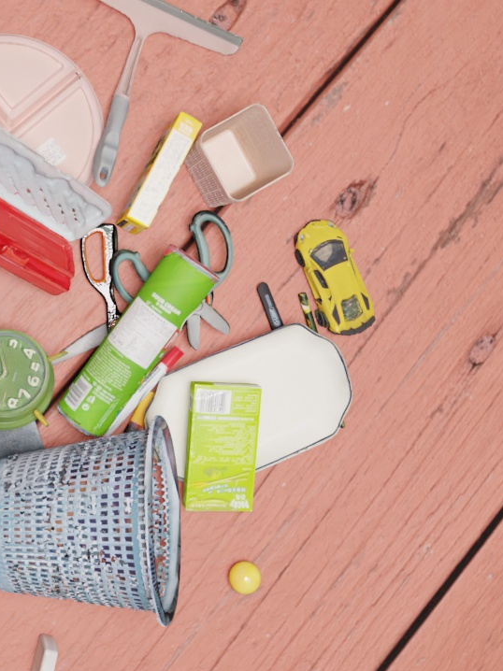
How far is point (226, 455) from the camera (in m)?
1.03
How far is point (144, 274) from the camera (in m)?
1.03
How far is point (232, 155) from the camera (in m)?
0.98
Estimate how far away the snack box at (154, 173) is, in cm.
102.0
